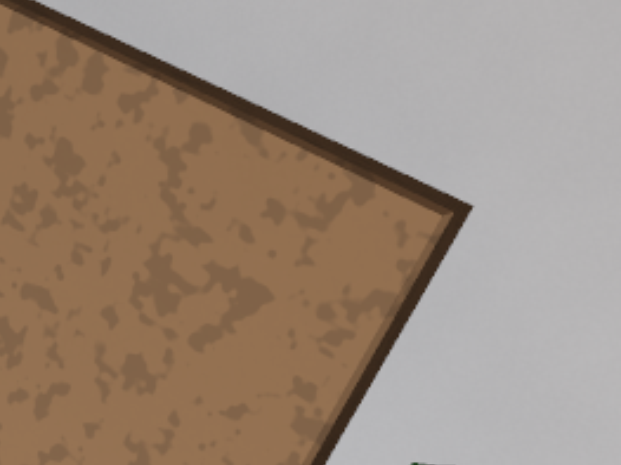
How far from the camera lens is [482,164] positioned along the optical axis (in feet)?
0.437

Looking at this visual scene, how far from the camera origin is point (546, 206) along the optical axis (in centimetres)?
13.1

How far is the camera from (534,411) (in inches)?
5.23

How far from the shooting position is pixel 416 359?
136 millimetres

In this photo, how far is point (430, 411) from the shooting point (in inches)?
5.35

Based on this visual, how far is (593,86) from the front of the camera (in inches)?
5.11

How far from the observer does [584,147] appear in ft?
0.427
